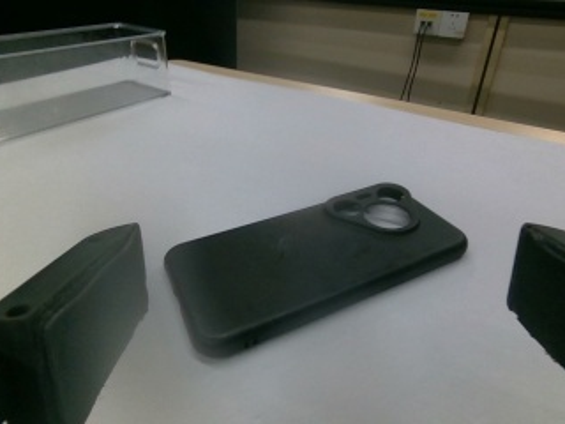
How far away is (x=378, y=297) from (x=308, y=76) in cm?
161.1

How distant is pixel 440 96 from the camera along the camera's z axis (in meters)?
1.459

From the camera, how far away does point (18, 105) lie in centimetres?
36.0

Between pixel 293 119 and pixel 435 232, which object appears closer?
pixel 435 232

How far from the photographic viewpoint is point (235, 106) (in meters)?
0.451

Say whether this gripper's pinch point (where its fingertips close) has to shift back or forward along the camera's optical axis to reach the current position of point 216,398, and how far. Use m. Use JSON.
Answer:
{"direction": "forward", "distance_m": 0.045}

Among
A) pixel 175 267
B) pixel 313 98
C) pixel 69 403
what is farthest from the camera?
pixel 313 98

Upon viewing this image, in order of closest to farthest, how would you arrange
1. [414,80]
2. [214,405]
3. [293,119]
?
[214,405] < [293,119] < [414,80]

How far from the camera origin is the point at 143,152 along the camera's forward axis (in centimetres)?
35.0

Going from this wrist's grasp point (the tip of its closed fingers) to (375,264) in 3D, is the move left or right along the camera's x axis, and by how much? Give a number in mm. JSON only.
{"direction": "right", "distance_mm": 39}

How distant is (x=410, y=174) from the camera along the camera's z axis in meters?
0.311

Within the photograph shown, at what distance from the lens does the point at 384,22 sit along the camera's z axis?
1419 mm

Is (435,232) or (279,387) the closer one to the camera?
(279,387)

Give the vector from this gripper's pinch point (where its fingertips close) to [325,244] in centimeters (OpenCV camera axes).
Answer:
(1.3, 1.2, 11.0)

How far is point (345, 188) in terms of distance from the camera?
29.5 centimetres

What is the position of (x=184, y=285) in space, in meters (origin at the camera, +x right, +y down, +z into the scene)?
(-0.049, 0.037, 0.196)

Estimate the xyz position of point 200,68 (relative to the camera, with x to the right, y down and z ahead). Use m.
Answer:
(-0.146, -0.257, 0.686)

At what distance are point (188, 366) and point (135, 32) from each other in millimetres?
447

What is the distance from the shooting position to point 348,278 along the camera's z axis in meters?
0.199

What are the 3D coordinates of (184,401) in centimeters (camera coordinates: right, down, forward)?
(-3.9, 7.7, 15.6)

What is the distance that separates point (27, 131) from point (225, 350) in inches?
12.96

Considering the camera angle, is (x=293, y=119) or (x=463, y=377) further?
(x=293, y=119)

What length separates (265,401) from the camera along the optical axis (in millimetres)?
155

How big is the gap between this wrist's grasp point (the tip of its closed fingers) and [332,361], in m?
0.084

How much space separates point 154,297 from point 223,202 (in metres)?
0.095

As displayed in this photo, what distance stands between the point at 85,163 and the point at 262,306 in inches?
9.21

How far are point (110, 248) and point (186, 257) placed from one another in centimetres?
13.8
